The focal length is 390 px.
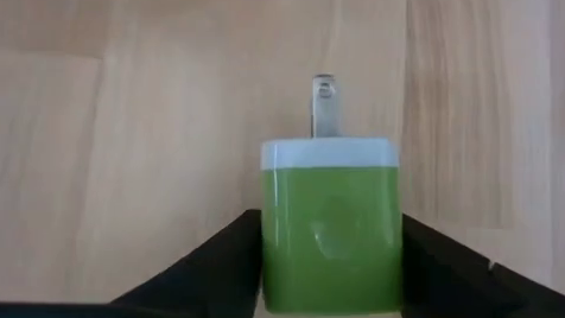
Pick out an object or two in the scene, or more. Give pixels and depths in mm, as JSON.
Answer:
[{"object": "small metal prong", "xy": [324, 110], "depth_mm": 98}]

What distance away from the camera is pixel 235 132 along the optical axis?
116mm

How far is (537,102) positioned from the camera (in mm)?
120

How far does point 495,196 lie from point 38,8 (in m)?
0.15

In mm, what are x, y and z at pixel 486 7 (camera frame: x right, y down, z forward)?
(66, -49, 125)

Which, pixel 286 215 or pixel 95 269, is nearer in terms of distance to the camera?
pixel 286 215

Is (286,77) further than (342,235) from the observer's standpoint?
Yes

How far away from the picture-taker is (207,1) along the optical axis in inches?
4.78

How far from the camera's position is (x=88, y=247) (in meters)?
0.11

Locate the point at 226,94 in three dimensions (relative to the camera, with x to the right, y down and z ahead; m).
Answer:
(-0.017, -0.020, 0.117)

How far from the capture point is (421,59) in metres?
0.12

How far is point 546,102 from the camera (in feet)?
0.40

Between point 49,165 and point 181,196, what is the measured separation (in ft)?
0.13

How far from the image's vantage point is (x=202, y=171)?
0.11m

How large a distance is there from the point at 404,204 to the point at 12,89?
0.12 m

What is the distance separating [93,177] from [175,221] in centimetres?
2.8

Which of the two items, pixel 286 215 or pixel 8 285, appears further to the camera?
pixel 8 285

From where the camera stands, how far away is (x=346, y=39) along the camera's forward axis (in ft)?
0.40
